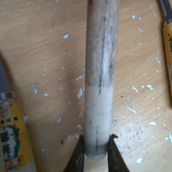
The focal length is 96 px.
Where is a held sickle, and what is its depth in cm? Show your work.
Location: (100, 74)
Edges: (85, 79), (114, 80)
Size in pixels = sqrt((114 - 85)**2 + (80 - 79)**2) = 29 px
Real size ~ 2.1 cm
Distance = focal length * real size / size in pixels = 96 * 2.1 / 29 = 7.0 cm
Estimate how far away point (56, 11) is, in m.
0.14
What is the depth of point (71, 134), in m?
0.12
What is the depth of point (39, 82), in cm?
12.4
